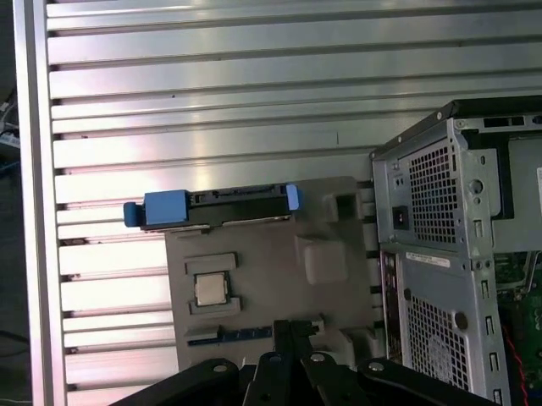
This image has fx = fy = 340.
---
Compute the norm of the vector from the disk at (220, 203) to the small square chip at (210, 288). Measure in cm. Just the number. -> 16.3
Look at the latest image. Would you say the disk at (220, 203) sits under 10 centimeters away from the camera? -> No.
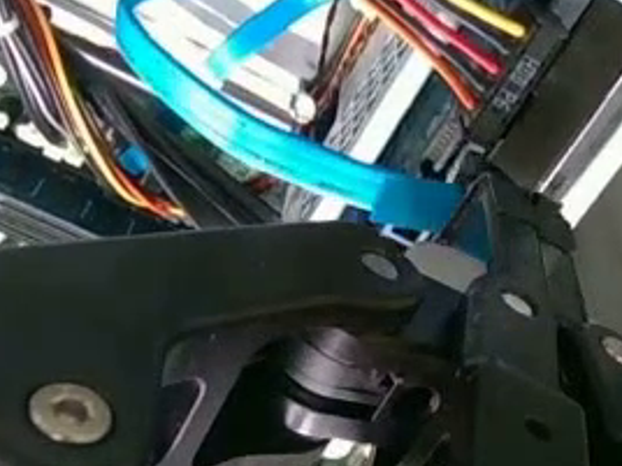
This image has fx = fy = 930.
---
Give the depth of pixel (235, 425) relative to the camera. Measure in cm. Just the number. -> 10.6
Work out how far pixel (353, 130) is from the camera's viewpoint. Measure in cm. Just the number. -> 19.3
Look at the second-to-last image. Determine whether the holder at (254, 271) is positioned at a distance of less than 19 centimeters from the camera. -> No.
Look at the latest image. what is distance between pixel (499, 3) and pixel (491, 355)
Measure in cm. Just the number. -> 8.2
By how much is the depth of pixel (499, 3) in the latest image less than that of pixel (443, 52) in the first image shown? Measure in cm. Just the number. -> 23.2
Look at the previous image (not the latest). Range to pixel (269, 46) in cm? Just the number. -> 38.8
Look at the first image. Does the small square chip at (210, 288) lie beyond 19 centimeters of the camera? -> Yes.
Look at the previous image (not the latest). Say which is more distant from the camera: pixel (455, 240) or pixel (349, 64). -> pixel (349, 64)
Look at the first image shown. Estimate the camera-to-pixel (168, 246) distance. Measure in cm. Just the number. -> 36.7
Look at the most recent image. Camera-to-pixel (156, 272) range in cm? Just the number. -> 9.4
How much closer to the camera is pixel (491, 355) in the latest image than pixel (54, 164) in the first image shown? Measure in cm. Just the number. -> 27.6
